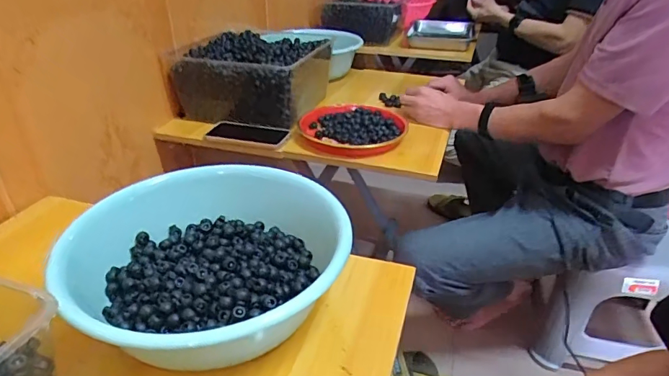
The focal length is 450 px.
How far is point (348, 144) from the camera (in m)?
0.919
